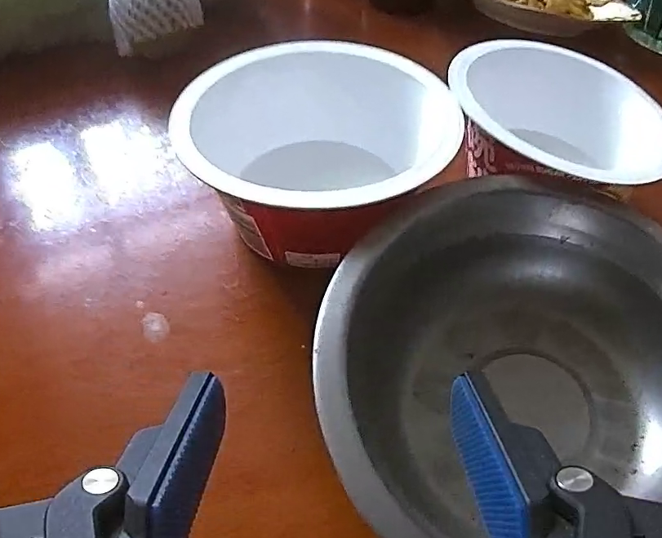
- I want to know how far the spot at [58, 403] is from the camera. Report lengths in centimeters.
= 15.9
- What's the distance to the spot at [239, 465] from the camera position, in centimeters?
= 15.0
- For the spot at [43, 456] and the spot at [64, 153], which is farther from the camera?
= spot at [64, 153]
